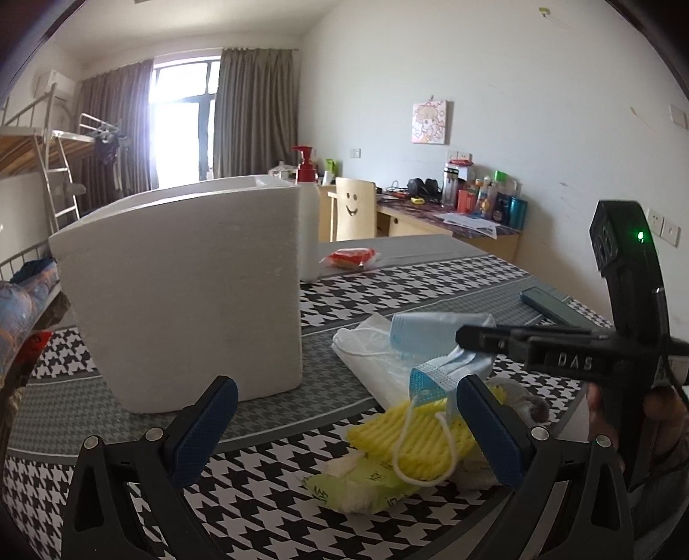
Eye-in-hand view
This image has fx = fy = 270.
- So which is further, the foam box located at (184,293) or the spot at (529,236)?
- the spot at (529,236)
- What distance is there between the foam box located at (184,293) and the spot at (263,490)? In inches, please.
- 5.3 in
- Which object has the greater depth, the spot at (462,158) or the spot at (548,421)?
- the spot at (462,158)
- Which is farther away in this picture, the spot at (263,490) or the spot at (197,171)?
- the spot at (197,171)
- Give an estimate of the distance between the spot at (548,421) and the spot at (529,236). In inches, please.
- 46.0 in
- I'd like the distance from the camera to the spot at (257,228). In inches, please.
- 5.5 in
- Camera distance of the spot at (141,328)? In inches, please.
- 5.2 in
